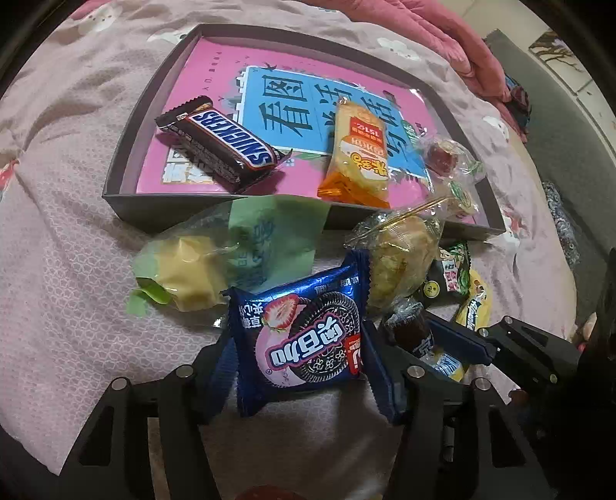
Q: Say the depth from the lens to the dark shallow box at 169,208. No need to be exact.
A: 8 cm
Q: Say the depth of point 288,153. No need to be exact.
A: 14 cm
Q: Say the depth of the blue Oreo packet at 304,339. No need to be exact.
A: 9 cm
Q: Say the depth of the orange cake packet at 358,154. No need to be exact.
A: 13 cm
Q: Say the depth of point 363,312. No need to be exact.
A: 11 cm
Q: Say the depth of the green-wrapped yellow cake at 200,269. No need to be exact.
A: 8 cm
